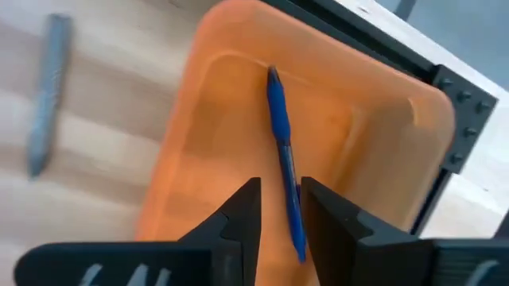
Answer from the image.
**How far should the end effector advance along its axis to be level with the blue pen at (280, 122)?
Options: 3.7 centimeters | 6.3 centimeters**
6.3 centimeters

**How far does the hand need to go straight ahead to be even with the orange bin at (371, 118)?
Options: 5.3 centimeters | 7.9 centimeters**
7.9 centimeters

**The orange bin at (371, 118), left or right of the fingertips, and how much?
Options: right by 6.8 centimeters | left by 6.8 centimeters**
right by 6.8 centimeters

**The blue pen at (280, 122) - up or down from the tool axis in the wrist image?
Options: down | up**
up

